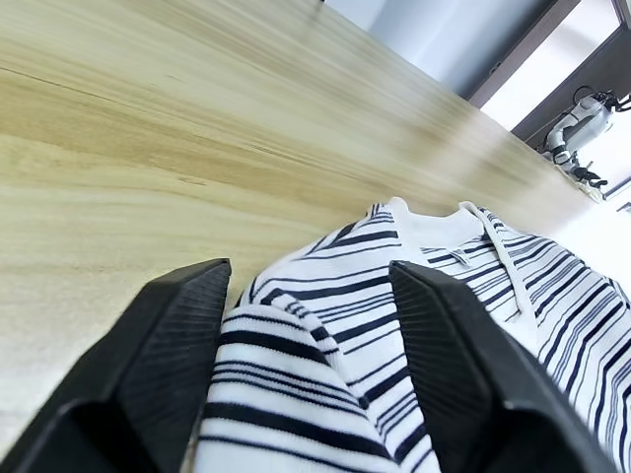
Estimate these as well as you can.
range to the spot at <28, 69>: 12.3 cm
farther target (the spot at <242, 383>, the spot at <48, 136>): the spot at <48, 136>
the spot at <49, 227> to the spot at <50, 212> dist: 0.6 cm
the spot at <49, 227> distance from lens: 9.3 cm
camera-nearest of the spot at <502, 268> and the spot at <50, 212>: the spot at <50, 212>
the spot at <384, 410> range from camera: 10.2 cm
